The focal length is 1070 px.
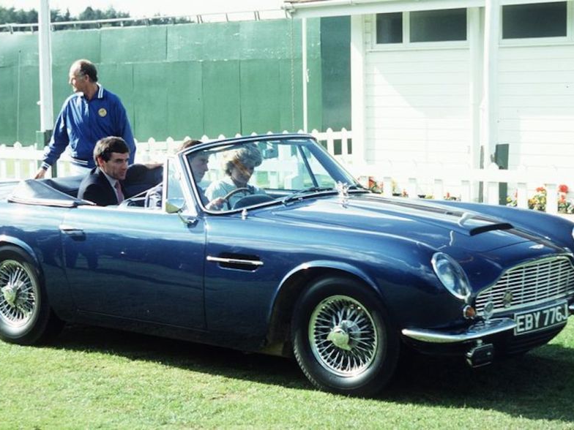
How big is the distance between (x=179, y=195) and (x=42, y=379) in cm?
141

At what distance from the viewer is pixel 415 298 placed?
5.59m

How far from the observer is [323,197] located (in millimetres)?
7055

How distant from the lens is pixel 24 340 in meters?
7.44

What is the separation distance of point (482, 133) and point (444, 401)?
7.56 meters

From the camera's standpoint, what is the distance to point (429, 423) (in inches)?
215

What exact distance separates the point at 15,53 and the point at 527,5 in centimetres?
1704

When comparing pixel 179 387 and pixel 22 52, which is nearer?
pixel 179 387

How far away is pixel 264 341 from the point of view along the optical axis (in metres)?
6.28

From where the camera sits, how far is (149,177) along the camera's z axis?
8107mm

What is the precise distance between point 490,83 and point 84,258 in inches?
227

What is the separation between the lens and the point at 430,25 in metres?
15.3

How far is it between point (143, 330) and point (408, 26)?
9.69 metres

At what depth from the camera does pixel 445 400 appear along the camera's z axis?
591 cm

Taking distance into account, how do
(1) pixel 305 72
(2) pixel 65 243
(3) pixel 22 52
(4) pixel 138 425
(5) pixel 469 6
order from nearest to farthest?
(4) pixel 138 425
(2) pixel 65 243
(5) pixel 469 6
(1) pixel 305 72
(3) pixel 22 52

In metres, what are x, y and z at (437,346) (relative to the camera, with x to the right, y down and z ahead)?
(0.79, 0.70, 5.65)

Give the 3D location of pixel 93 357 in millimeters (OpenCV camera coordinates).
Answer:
(-1292, 950, 7146)

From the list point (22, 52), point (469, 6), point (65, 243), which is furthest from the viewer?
point (22, 52)

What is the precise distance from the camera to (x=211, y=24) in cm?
2389

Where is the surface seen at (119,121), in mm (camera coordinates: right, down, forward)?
(-1477, -831, 9458)

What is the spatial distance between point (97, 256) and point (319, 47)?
1497 centimetres

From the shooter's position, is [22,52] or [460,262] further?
[22,52]

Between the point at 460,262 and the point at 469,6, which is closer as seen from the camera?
the point at 460,262
